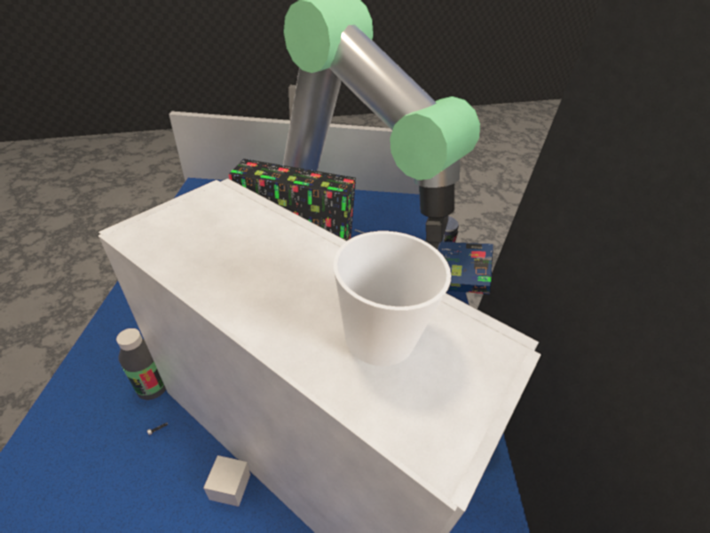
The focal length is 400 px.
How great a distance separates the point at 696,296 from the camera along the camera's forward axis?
600mm

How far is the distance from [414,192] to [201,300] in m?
0.911

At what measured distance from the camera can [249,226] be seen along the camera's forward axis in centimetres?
47.8

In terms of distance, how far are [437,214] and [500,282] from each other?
0.755 metres

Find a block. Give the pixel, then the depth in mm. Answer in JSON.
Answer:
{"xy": [227, 481], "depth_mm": 528}

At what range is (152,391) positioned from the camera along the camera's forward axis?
63.9cm

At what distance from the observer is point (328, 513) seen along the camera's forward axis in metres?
0.442

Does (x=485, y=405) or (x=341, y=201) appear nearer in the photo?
(x=485, y=405)

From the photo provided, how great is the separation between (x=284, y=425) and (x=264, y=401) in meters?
0.030

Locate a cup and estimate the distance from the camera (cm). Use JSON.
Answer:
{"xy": [390, 283], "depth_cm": 36.8}

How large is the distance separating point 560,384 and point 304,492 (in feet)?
2.398

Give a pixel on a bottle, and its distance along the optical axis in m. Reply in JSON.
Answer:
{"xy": [139, 365], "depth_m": 0.592}

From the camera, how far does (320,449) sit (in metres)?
0.358

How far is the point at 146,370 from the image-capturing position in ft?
1.991

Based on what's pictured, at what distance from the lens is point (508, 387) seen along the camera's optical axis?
13.21 inches

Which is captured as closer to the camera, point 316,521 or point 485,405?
point 485,405

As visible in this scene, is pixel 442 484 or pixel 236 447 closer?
pixel 442 484

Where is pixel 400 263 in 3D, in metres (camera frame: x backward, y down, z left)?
(-0.354, -0.003, -0.041)

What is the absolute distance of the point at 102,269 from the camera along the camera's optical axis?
204.9cm

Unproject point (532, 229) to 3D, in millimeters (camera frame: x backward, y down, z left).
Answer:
(-1137, -105, -508)
